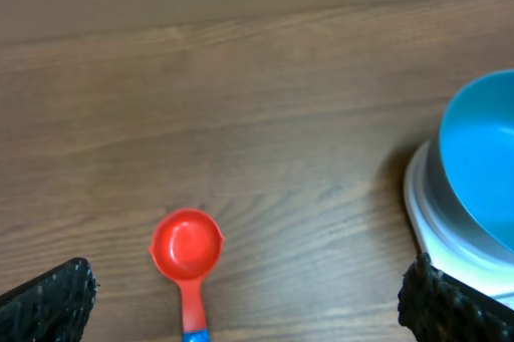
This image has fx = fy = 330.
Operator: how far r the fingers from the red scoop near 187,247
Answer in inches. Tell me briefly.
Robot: The red scoop near 187,247 lies roughly 9.0 in from the fingertips.
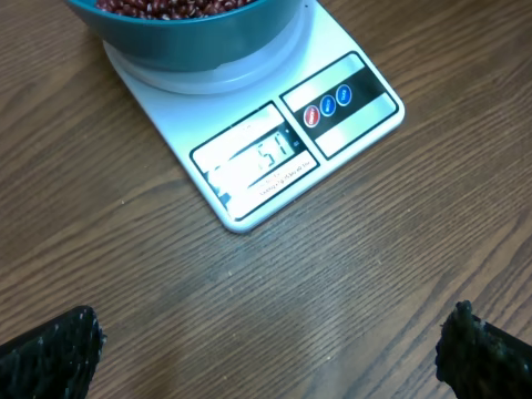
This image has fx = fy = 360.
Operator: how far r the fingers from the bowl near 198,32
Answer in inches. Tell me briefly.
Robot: The bowl near 198,32 lies roughly 5.6 in from the fingertips.
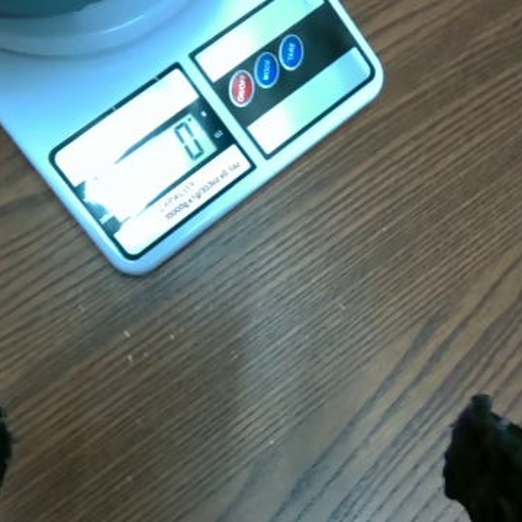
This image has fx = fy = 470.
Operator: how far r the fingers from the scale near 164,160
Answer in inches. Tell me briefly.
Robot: The scale near 164,160 lies roughly 5.2 in from the fingertips.
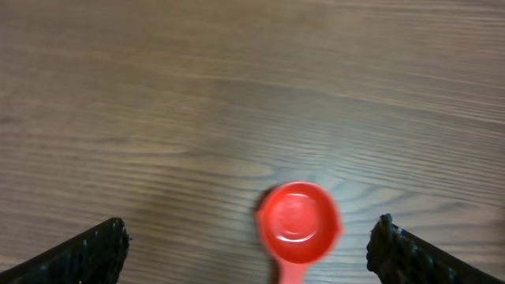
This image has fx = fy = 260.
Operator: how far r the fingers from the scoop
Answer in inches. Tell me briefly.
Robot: The scoop lies roughly 5.4 in from the fingertips.
